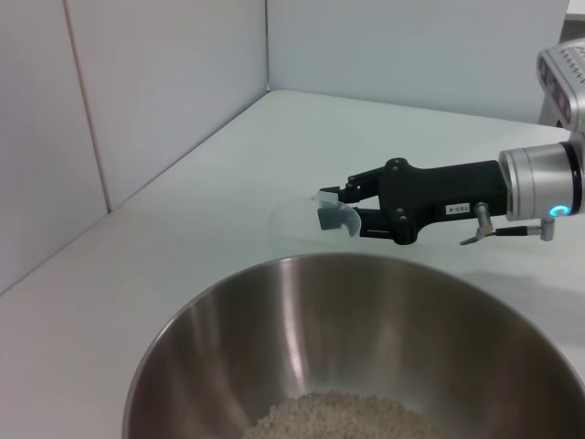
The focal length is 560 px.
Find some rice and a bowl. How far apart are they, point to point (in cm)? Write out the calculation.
Rice: at (317, 415), depth ≈ 36.1 cm
Bowl: at (354, 324), depth ≈ 37.7 cm
Gap in the image plane ≈ 6.1 cm
Depth gap = 37.7 - 36.1 = 1.6 cm
Straight-line distance = sqrt(gap in the image plane^2 + depth gap^2) = sqrt(6.1^2 + 1.6^2) = 6.3 cm
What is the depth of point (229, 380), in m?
0.348
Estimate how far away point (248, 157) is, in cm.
67.4
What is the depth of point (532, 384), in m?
0.307
